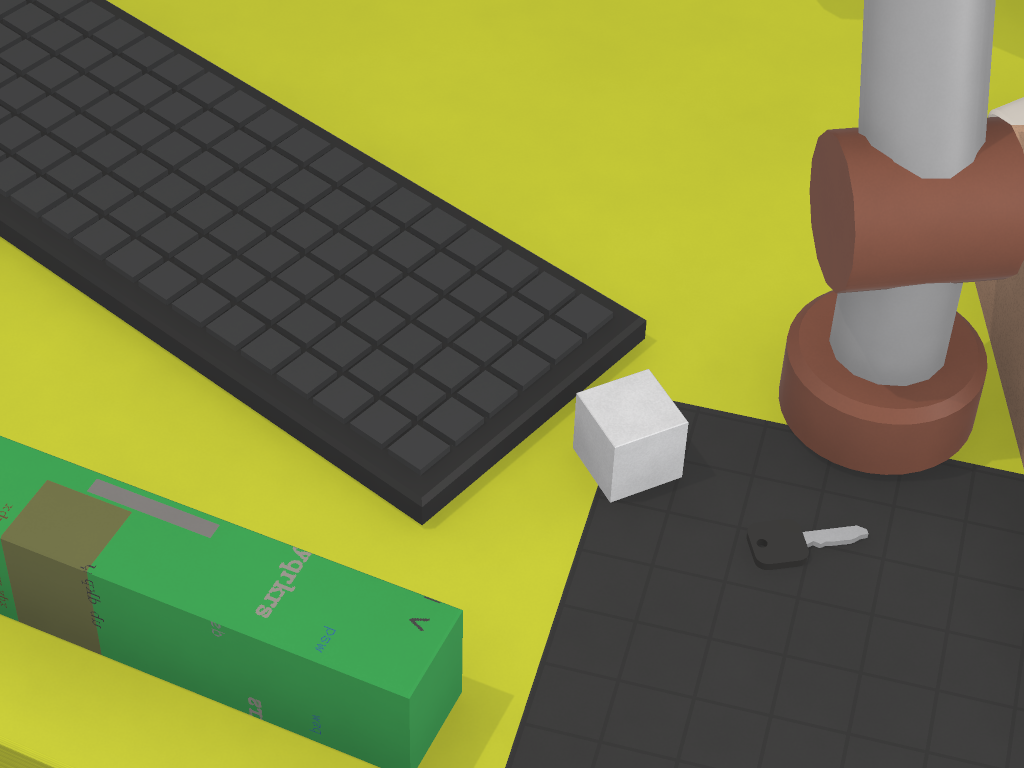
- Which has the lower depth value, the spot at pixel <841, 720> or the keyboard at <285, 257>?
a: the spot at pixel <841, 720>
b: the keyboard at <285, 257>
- a
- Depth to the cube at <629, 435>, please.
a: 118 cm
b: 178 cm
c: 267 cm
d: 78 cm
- d
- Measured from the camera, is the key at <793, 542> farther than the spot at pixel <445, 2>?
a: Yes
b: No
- b
